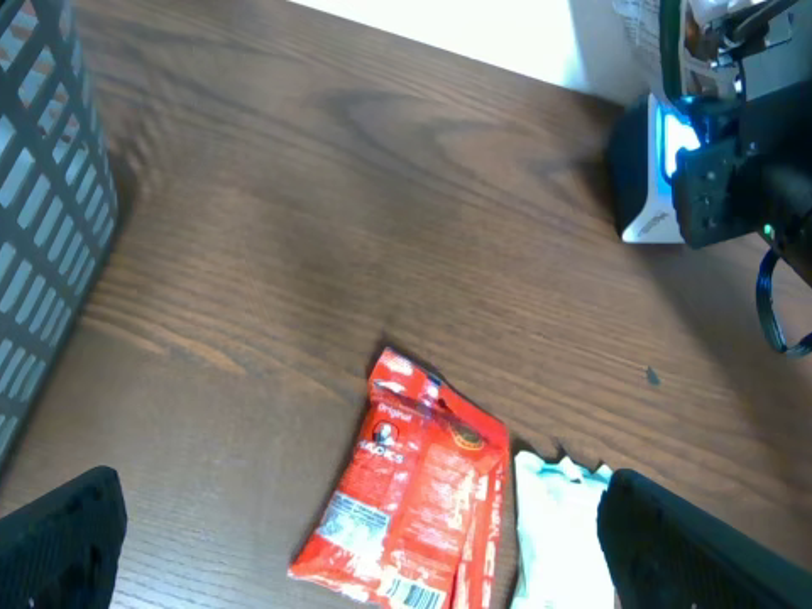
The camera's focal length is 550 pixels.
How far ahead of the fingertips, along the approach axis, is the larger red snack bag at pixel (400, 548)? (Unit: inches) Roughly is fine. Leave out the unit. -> 7
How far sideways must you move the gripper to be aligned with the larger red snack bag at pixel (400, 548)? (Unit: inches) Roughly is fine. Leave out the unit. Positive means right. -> 1
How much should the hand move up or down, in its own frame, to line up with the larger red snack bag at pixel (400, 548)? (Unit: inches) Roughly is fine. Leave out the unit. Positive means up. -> -9
